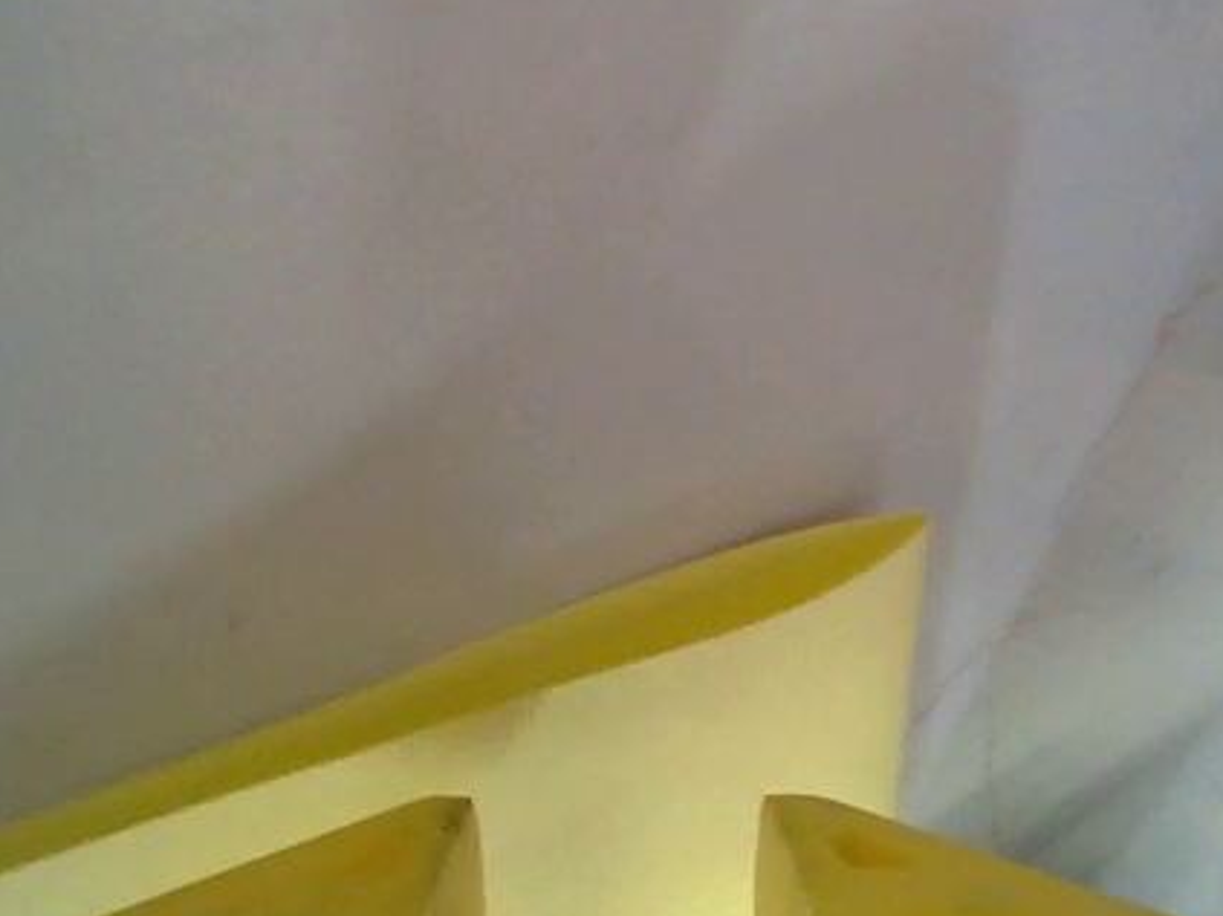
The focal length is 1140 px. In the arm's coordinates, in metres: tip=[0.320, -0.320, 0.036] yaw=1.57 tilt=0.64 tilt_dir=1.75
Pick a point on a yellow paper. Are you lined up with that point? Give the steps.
Yellow paper: pixel (614, 735)
Going straight down, the gripper lands at: (512, 757)
Gap right in the picture ≈ 0.012 m
Gap up in the picture ≈ -0.002 m
Picture right, in the arm's axes = (cos(yaw), sin(yaw)) = (cos(1.57), sin(1.57)) = (0.001, 1.000)
Picture up, in the arm's axes = (-sin(yaw), cos(yaw)) = (-1.000, 0.001)
Move = gap right * picture right + gap up * picture up = 0.012 * (0.001, 1.000) + (-0.002) * (-1.000, 0.001) = (0.002, 0.012) m
New position = tip + move = (0.320, -0.320) + (0.002, 0.012) = (0.322, -0.308) m
Distance to move = sqrt(0.002^2 + 0.012^2) = 0.012 m
Lined up (within 0.02 m)? 0.012 < 0.02, so yes
